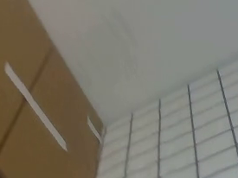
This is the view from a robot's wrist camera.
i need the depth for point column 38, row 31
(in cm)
71.9 cm
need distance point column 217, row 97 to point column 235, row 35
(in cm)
11.2 cm
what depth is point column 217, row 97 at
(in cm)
67.8 cm
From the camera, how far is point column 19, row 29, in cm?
65.8 cm
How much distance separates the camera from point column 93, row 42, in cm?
75.5 cm
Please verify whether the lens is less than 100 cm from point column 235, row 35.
yep
